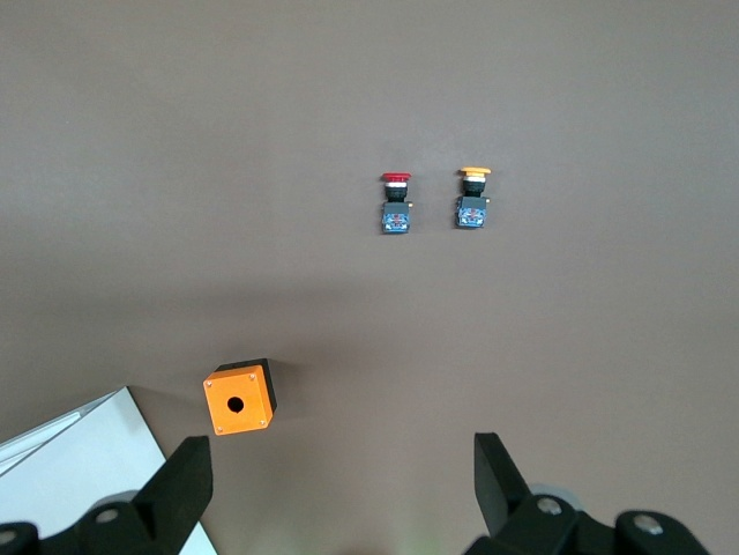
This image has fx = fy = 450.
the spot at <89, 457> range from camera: 52.3 centimeters
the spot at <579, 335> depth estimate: 63.0 centimeters
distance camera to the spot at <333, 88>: 58.4 centimeters
